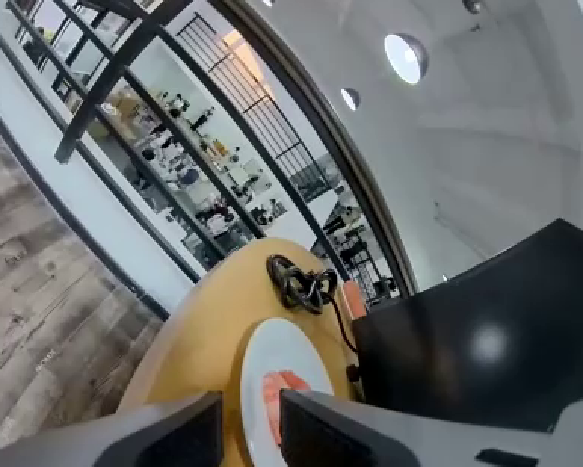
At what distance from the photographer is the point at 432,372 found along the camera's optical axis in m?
0.266

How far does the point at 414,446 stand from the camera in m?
0.046

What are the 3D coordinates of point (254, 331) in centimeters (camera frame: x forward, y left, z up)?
(15.6, 2.6, -7.2)

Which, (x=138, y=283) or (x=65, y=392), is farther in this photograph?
(x=138, y=283)

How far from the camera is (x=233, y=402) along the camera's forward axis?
10.4 centimetres

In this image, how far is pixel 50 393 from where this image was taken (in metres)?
0.310

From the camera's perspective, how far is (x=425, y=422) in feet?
0.191

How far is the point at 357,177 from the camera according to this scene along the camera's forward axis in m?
0.693

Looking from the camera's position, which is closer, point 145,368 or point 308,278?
point 145,368

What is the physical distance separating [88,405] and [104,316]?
1.053 ft

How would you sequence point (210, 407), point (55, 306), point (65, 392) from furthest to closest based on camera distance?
point (55, 306), point (65, 392), point (210, 407)

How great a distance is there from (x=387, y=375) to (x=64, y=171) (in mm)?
1250

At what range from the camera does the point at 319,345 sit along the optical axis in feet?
0.899

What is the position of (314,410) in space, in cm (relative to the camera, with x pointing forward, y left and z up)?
(7.4, -1.2, -6.9)

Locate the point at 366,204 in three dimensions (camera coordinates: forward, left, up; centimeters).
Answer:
(72.2, -23.2, 9.2)

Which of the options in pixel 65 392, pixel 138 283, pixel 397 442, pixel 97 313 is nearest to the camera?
pixel 397 442

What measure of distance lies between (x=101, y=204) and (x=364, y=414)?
43.74 inches

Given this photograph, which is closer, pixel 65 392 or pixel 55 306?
pixel 65 392

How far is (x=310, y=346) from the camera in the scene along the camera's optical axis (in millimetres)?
218

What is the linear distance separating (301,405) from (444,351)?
311 millimetres

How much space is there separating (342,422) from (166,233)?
41.11 inches

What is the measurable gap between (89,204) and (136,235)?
0.240 meters

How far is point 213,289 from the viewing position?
0.495ft
